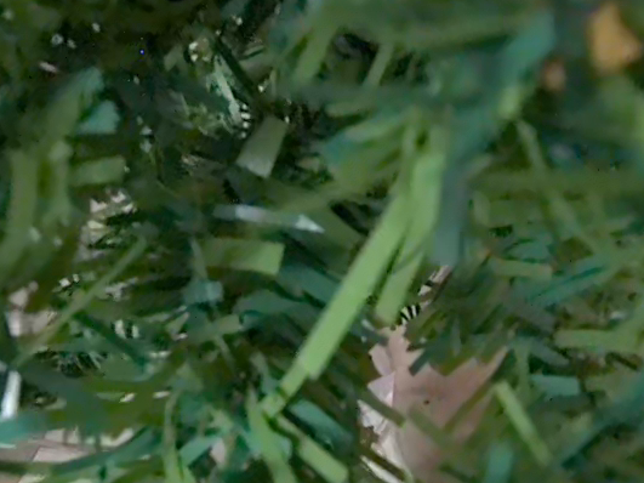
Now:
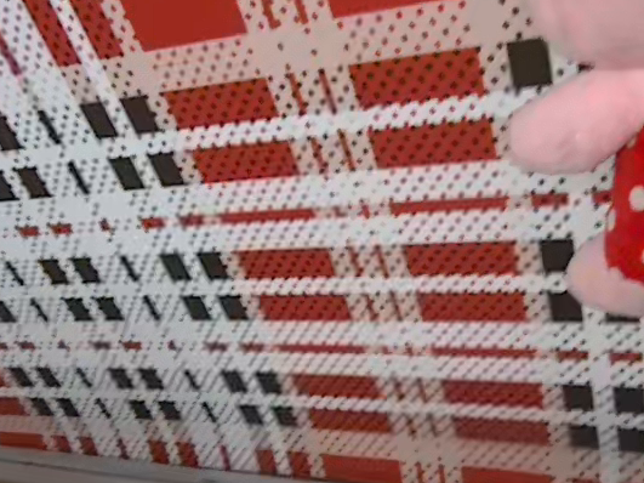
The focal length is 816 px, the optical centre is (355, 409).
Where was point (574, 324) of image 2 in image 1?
out of view
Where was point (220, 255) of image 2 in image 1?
out of view
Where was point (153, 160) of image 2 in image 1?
out of view
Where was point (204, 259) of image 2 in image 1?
out of view
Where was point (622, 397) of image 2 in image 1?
out of view
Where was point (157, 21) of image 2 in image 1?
out of view
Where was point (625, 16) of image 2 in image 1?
out of view
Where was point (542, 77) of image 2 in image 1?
out of view
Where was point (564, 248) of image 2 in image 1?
out of view
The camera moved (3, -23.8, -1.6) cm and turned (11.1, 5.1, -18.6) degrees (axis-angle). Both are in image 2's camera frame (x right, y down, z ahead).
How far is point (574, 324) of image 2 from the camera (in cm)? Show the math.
Match in image 1: out of view, so can't triangulate
Depth by eye ≈ 46.7 cm
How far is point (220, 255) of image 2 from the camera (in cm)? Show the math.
Match in image 1: out of view, so can't triangulate
Depth by eye ≈ 52.6 cm
